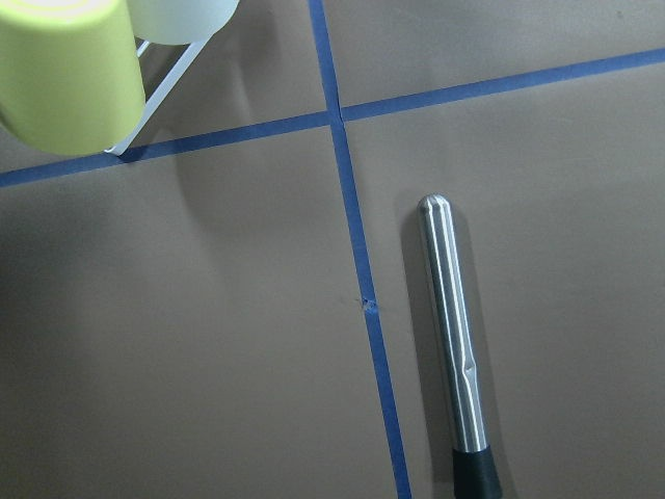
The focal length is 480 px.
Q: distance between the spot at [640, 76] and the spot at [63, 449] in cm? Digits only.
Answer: 48.7
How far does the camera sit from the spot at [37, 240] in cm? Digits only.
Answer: 34.3
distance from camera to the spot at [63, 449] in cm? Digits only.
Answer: 34.7
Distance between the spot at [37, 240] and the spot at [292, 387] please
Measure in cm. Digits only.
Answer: 20.9
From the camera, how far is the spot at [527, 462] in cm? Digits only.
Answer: 34.4
